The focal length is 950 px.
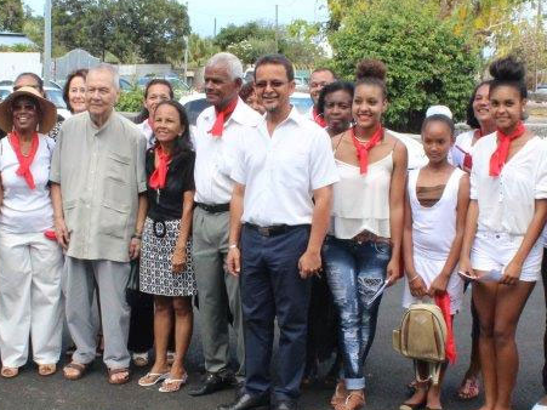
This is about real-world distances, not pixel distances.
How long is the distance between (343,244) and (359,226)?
150mm

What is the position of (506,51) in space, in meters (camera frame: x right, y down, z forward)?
(6.11, -4.04, 25.34)

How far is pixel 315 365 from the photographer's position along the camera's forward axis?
5.72 meters

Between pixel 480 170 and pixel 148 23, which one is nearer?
pixel 480 170

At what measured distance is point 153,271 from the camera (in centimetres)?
545

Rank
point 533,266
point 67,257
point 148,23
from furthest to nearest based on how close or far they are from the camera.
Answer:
point 148,23 > point 67,257 > point 533,266

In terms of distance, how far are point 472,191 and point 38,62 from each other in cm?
3878

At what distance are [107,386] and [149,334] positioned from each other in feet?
1.70

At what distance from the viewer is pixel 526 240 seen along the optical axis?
4.64 m

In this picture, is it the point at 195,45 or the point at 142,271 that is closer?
the point at 142,271

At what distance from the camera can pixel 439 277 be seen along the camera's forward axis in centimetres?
504

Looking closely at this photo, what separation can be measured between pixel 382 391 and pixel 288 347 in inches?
32.1

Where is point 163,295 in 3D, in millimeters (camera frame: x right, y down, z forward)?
(-638, 521, 5467)

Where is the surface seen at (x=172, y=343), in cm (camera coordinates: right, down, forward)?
(-64, 88, 601)

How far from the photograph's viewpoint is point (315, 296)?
218 inches

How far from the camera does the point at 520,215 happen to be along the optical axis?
4703mm

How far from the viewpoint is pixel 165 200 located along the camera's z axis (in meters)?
5.42

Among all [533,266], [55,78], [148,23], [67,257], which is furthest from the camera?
[148,23]

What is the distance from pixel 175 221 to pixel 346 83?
49.4 inches

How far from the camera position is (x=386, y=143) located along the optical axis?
507cm

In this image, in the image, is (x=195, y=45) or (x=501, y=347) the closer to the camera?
(x=501, y=347)

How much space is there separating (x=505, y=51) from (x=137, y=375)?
838 inches

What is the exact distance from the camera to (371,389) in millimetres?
5561
